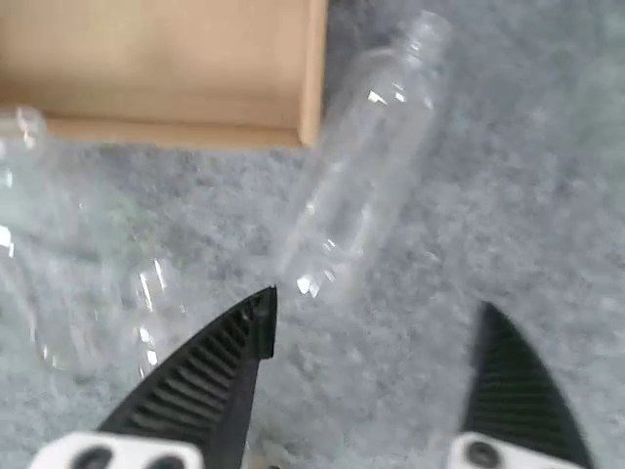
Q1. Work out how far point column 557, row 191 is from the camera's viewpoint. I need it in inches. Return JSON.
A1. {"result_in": 8.0}

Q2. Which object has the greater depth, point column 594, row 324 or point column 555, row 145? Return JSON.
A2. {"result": "point column 594, row 324"}

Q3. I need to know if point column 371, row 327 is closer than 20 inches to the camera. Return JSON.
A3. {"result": true}

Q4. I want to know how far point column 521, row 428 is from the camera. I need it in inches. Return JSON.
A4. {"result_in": 3.2}

